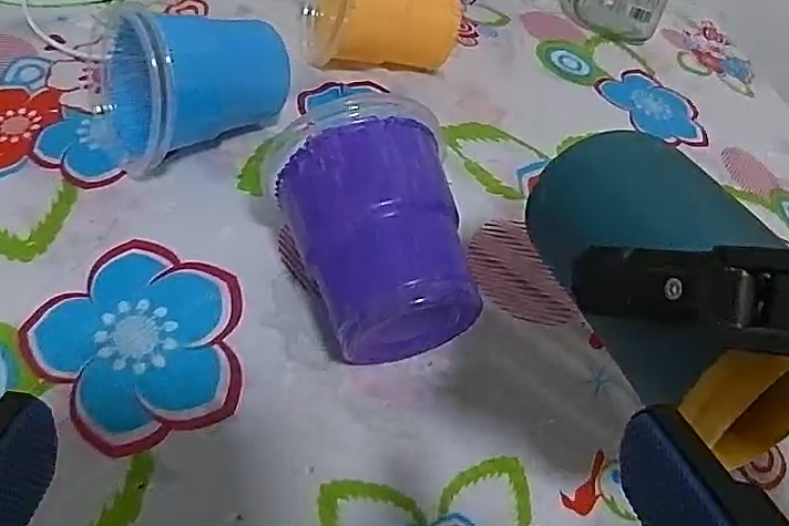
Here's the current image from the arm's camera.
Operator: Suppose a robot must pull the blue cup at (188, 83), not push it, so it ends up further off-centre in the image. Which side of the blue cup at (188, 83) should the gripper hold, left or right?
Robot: left
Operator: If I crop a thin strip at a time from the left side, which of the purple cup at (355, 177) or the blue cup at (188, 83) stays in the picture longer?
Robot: the purple cup
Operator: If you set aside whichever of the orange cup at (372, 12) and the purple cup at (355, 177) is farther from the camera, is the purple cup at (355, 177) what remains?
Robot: yes
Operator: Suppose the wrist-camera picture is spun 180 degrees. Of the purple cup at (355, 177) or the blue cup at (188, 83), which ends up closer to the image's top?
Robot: the purple cup
